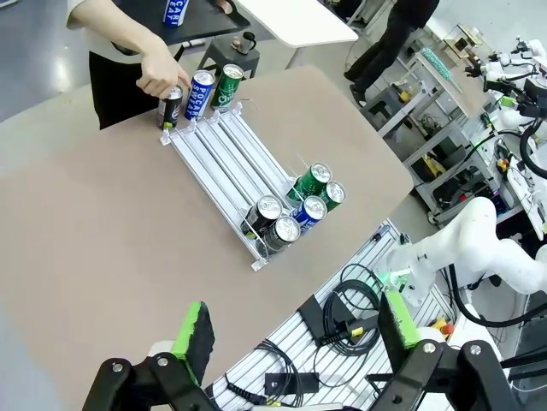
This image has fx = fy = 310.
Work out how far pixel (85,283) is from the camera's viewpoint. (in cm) 50.2cm.
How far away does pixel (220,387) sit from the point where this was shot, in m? 0.646m.
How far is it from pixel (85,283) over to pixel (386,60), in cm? 265.6cm.
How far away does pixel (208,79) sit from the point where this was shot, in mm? 674mm.
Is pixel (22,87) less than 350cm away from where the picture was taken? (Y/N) Y.
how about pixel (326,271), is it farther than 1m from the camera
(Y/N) N.
